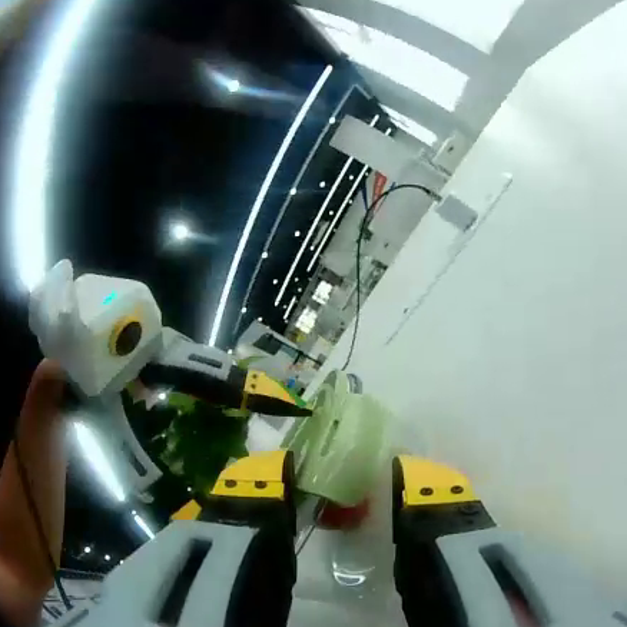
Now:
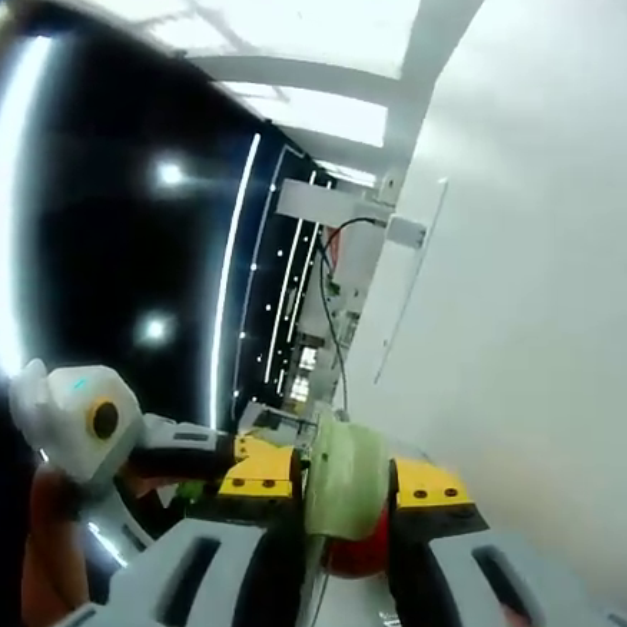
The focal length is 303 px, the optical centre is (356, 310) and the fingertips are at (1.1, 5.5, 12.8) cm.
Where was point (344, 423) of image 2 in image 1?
[358, 394]
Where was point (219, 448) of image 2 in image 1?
[230, 380]
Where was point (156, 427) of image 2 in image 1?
[173, 344]
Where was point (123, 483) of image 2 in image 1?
[128, 394]
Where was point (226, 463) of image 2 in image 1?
[232, 395]
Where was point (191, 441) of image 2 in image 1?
[205, 365]
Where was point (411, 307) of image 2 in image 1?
[442, 286]
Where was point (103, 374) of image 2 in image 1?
[137, 293]
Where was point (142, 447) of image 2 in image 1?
[155, 363]
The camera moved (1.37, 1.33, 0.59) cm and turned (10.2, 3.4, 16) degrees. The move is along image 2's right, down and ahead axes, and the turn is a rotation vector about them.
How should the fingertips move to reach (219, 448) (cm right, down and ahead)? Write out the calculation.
Match in image 1: (230, 380)
Lens distortion: too large to triangulate
Depth ≈ 17.5 cm
Right of the camera ≈ -9.3 cm
Down from the camera ≈ 9.4 cm
Offset = (right, down, depth) - fingertips = (-9.3, 9.4, 17.5) - (1.1, 5.5, 12.8) = (-10.4, 3.9, 4.7) cm
Is that point where the fingertips would close? no
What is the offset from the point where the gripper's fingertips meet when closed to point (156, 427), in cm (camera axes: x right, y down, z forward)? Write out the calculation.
Match in image 1: (173, 344)
Lens distortion: too large to triangulate
Depth ≈ 17.6 cm
Right of the camera ≈ -14.8 cm
Down from the camera ≈ 8.7 cm
Offset = (right, down, depth) - fingertips = (-14.8, 8.7, 17.6) - (1.1, 5.5, 12.8) = (-15.9, 3.2, 4.8) cm
Is that point where the fingertips would close? no
